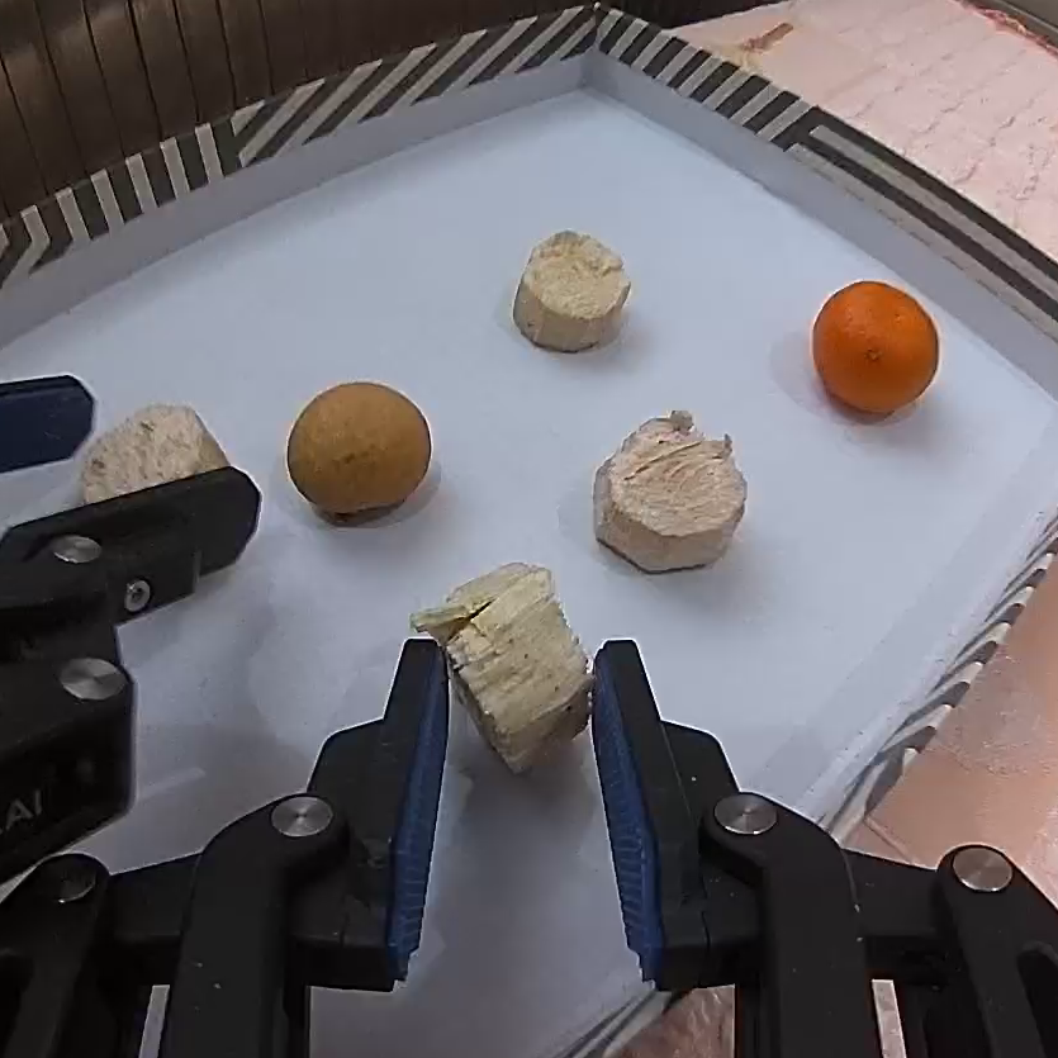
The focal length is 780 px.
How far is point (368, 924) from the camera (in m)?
0.067
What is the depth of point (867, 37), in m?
0.356
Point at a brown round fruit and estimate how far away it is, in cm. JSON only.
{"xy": [355, 441], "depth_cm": 14.4}
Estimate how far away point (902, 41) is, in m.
0.358
